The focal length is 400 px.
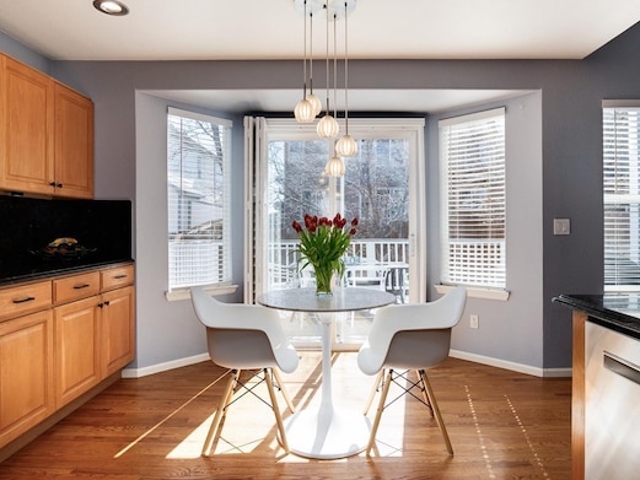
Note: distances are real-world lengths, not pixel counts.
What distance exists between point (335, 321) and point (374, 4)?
2539 mm

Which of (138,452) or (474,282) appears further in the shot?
(474,282)

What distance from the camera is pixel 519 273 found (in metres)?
3.21

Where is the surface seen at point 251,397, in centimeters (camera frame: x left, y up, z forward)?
(47, -108, 276)

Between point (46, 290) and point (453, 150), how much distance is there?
127 inches

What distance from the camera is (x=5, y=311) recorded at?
1938 mm

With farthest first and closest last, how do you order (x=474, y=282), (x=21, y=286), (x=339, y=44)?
(x=474, y=282), (x=339, y=44), (x=21, y=286)

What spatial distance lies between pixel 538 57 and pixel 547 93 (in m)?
0.29

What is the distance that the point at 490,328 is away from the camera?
11.0 ft

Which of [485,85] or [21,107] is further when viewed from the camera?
[485,85]

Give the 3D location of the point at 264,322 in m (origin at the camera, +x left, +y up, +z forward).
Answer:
(0.35, -0.52, 2.52)

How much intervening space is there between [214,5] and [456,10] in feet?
4.75

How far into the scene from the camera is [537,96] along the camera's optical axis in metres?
3.08

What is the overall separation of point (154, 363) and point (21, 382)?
48.4 inches

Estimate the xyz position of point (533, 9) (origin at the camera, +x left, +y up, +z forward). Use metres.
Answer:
(-1.29, 1.39, 2.35)

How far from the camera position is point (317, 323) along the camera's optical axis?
3.75 meters

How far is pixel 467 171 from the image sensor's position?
346 centimetres

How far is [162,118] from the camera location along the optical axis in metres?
3.24

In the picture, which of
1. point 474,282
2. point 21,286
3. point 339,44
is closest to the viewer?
point 21,286

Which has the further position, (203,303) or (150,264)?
(150,264)

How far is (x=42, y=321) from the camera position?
2186 millimetres

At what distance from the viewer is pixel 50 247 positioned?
112 inches

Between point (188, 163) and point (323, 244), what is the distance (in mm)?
1724
